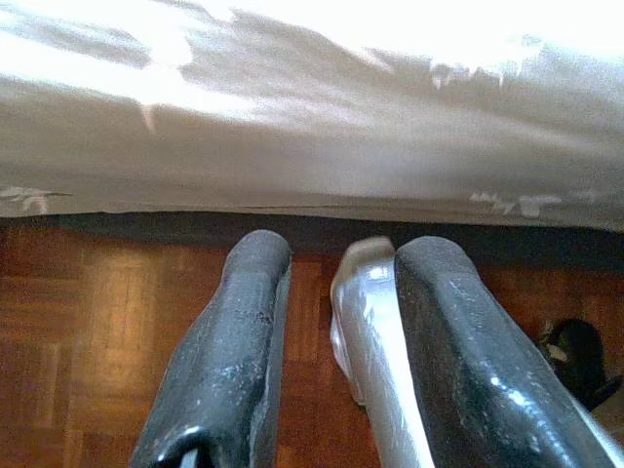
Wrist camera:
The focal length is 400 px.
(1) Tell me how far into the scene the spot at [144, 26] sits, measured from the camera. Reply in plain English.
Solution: Around 193 millimetres.
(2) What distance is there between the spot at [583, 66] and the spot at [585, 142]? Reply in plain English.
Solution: Close to 43 millimetres.
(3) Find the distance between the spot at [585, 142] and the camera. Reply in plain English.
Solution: Around 207 millimetres.
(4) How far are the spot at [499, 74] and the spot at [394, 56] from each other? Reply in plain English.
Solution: Roughly 50 millimetres.
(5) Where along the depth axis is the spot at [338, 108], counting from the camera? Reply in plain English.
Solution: Somewhere near 201 millimetres.
